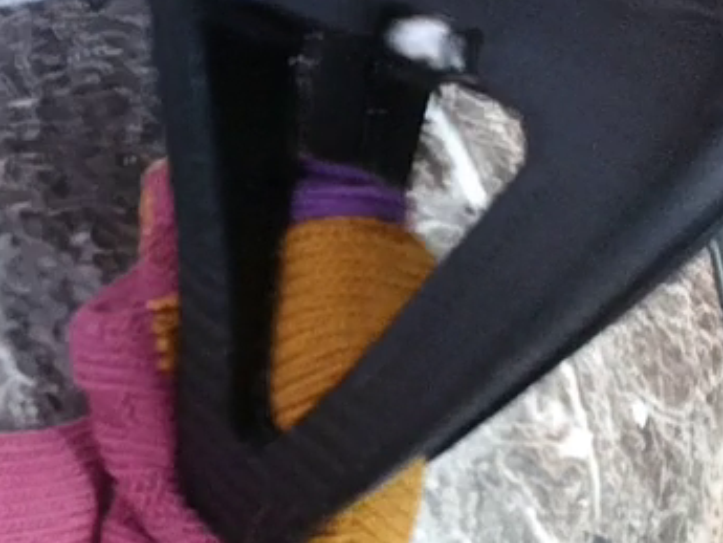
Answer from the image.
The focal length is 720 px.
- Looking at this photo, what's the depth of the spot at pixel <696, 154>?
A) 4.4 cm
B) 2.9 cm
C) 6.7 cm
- A
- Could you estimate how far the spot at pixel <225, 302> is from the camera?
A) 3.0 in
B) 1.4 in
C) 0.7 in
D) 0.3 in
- A
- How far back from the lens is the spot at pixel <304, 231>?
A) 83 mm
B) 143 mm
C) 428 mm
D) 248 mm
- A
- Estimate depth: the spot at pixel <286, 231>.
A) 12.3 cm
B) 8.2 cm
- B
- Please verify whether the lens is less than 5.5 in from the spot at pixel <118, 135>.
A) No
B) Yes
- B
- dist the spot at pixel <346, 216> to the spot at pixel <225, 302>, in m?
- 0.018 m.
